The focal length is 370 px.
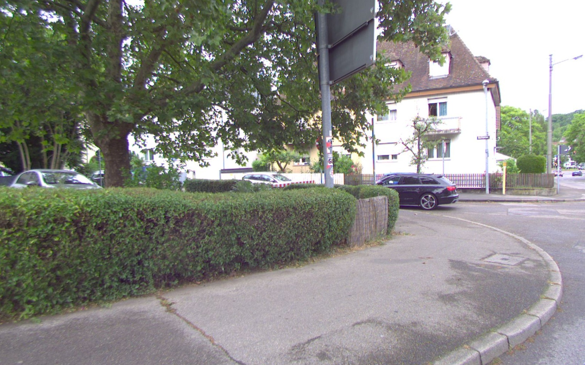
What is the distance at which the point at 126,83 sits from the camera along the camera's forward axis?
26.9 ft

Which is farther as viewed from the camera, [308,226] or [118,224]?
[308,226]

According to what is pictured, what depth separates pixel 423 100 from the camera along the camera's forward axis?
26321 millimetres

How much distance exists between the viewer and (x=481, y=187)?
69.7 feet

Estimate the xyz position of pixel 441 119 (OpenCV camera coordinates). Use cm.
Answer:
(1000, -406, 2483)

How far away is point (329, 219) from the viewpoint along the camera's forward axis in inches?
228

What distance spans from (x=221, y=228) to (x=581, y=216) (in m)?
13.1

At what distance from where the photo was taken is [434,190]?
15050 millimetres

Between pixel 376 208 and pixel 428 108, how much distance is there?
20.9 meters

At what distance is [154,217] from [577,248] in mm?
8255

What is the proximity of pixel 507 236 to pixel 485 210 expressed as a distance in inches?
256

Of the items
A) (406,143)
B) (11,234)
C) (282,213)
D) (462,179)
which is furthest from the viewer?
(406,143)

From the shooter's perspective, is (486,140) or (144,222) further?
(486,140)

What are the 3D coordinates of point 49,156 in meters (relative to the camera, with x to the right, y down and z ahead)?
(-14.30, -1.47, 22.20)

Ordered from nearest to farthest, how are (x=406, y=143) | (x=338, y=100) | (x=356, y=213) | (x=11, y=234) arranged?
(x=11, y=234)
(x=356, y=213)
(x=338, y=100)
(x=406, y=143)

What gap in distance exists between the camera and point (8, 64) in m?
5.67

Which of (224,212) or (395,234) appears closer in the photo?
(224,212)

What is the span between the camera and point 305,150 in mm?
11385

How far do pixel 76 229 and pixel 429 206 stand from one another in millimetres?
13908

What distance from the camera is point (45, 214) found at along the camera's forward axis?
331 centimetres

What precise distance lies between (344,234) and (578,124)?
93.3 m

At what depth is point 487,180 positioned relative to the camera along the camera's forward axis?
2121 centimetres

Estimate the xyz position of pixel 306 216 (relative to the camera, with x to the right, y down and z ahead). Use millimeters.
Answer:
(214, 483, 5471)
